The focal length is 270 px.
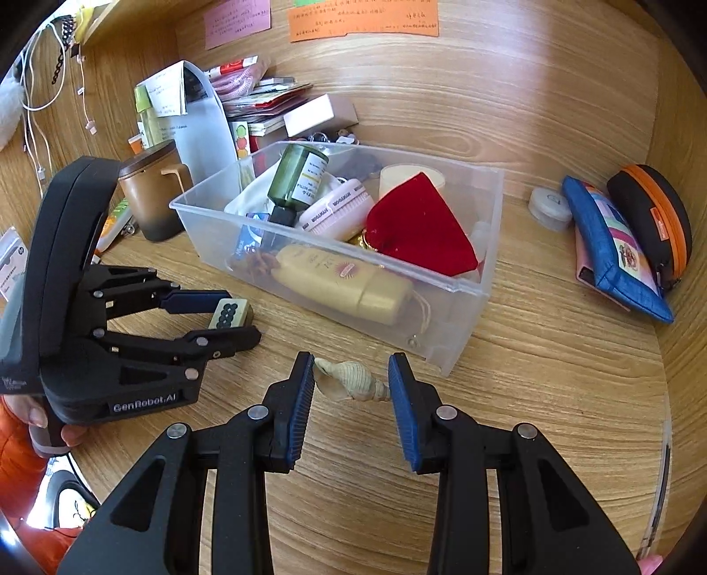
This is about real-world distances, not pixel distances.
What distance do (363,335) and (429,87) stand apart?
1.028 ft

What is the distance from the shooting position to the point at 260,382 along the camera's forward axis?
0.536 ft

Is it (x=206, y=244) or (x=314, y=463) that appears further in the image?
(x=206, y=244)

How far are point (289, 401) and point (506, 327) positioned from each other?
0.556 feet

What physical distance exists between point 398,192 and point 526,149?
0.25 metres

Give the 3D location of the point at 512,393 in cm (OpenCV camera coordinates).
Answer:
(10.5, 6.5, 14.5)

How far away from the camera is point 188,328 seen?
195mm

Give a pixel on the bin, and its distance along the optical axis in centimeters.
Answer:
(460,283), 11.0 centimeters

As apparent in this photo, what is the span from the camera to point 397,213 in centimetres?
18.2

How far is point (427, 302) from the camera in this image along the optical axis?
0.413ft

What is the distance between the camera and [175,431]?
0.06 metres

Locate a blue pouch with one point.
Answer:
(614,247)

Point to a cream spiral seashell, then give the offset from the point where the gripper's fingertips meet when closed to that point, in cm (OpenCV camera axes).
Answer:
(351, 381), offset (0.0, 0.1, -1.7)

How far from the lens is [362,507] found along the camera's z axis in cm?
10.9

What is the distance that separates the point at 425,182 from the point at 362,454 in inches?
6.64

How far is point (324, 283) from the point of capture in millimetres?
164

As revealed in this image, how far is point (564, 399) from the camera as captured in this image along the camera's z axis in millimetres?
135

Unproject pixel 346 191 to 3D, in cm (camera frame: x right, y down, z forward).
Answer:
(-0.3, -7.6, 19.4)

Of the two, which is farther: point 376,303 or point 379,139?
point 379,139

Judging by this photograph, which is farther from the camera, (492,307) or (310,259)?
(492,307)
